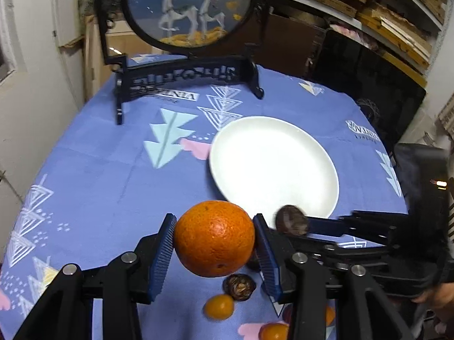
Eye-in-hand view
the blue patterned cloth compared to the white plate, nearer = the blue patterned cloth
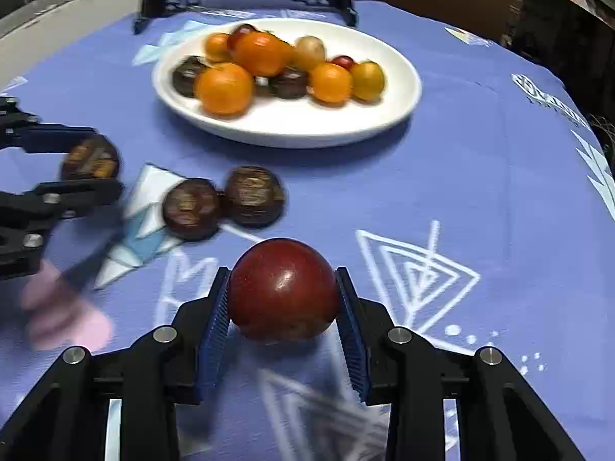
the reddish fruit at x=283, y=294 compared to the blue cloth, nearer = the reddish fruit
